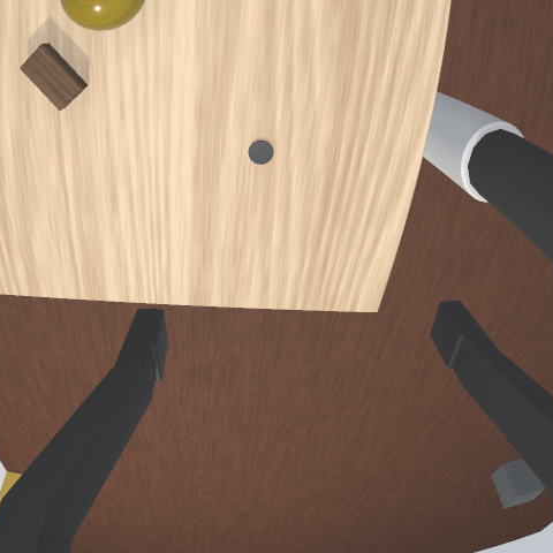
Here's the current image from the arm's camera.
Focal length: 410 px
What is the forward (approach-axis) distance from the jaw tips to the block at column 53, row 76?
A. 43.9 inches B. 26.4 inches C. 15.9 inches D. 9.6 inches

D.

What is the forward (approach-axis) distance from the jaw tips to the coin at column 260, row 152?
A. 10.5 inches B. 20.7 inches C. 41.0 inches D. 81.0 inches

A.

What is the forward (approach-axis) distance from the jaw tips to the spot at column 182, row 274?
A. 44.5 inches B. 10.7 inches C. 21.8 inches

B.

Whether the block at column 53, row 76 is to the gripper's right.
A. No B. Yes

A.

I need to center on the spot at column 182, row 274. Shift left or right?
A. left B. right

A.

